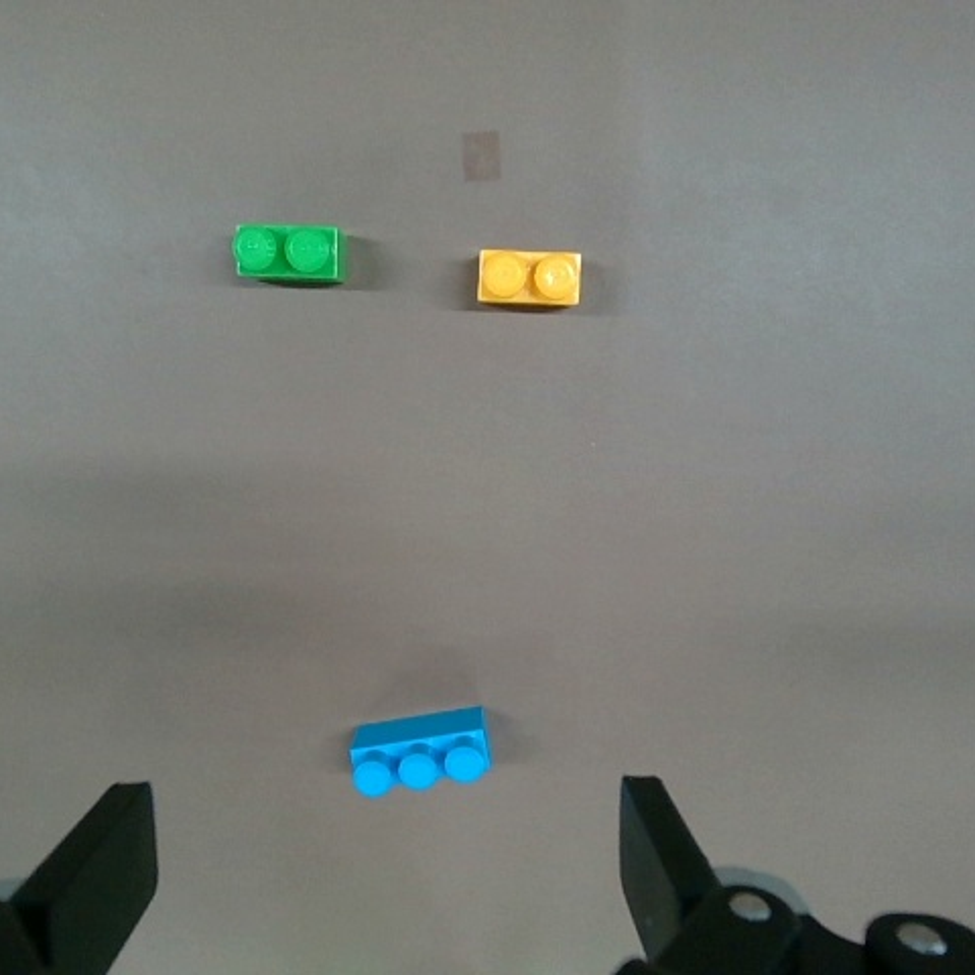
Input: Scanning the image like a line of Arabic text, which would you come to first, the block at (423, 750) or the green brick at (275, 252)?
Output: the block
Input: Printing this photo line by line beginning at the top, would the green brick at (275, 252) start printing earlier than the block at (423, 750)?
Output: yes
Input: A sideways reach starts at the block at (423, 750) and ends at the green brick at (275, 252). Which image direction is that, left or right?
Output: left
